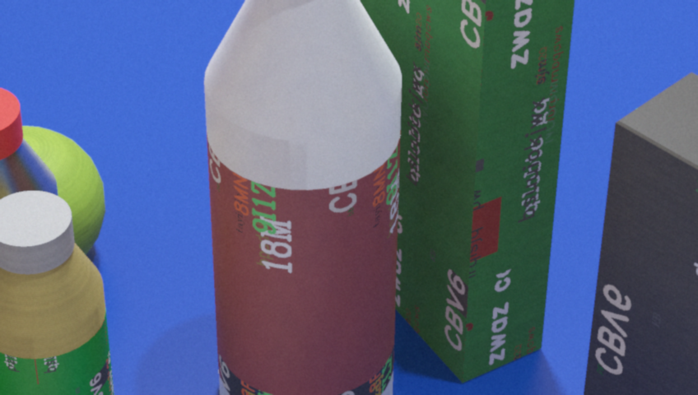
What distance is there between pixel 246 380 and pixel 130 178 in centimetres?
17.1

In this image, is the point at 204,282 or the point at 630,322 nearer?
the point at 630,322

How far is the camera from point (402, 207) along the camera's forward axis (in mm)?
789

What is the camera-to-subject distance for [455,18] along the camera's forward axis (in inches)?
27.56

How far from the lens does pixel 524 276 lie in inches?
30.60

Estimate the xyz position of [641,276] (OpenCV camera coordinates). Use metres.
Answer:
(0.099, 0.027, 0.675)

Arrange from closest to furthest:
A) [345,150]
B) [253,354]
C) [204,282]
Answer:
[345,150], [253,354], [204,282]

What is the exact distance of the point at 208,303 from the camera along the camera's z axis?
2.728ft

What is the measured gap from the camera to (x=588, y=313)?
828 mm

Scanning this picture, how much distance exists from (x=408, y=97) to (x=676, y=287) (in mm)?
141

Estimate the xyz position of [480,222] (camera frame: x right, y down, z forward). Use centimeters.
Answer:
(4.9, 0.9, 74.4)

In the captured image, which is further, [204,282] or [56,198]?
[204,282]

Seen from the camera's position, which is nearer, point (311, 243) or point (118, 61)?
point (311, 243)

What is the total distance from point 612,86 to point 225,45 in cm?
31.5

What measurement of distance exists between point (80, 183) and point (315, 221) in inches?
6.14

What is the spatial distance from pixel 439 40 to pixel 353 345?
11.7 centimetres

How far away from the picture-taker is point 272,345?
733mm

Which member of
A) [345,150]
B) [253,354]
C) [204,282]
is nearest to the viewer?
[345,150]

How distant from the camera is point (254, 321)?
0.730 m

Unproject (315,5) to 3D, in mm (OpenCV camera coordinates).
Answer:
(-11, -64, 659)

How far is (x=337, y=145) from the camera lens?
673 mm

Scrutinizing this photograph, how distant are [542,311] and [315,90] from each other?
0.583 ft

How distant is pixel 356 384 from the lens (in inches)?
29.63
